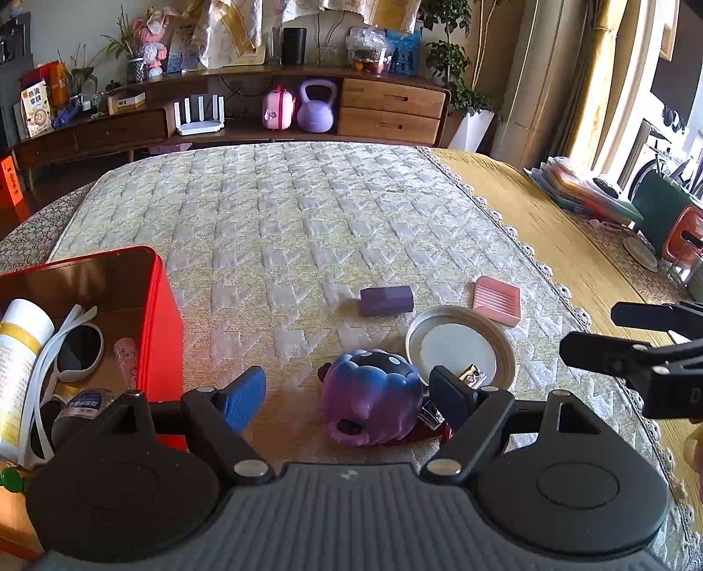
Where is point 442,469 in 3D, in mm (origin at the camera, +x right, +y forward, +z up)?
(19, 57, -35)

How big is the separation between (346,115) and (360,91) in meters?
0.139

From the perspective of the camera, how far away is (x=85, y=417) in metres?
0.118

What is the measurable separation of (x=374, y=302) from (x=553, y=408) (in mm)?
165

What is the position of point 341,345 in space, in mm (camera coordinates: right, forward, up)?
(-5, 218, -35)

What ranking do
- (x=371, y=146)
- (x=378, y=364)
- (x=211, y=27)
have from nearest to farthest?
(x=378, y=364) < (x=371, y=146) < (x=211, y=27)

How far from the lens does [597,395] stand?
0.202 m

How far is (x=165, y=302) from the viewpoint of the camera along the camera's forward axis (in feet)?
0.564

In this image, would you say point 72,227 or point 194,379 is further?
point 72,227

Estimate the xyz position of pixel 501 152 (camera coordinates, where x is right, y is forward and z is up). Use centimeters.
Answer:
(85.3, 157.4, 78.4)

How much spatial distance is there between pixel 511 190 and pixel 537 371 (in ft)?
1.132

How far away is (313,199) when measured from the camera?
349 millimetres

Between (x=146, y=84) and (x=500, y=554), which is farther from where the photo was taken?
(x=146, y=84)

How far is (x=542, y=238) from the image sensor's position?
36.3 centimetres

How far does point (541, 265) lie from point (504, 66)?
66.39 inches

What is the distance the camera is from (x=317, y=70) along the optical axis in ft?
4.136

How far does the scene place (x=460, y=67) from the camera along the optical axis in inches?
52.43

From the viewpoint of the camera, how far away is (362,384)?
0.482ft

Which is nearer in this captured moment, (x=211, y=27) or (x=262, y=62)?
(x=211, y=27)

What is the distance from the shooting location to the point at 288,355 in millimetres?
207

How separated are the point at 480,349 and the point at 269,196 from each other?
10.54 inches

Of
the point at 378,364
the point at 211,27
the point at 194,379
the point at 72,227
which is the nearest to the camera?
the point at 378,364

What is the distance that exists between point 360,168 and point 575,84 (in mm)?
1551
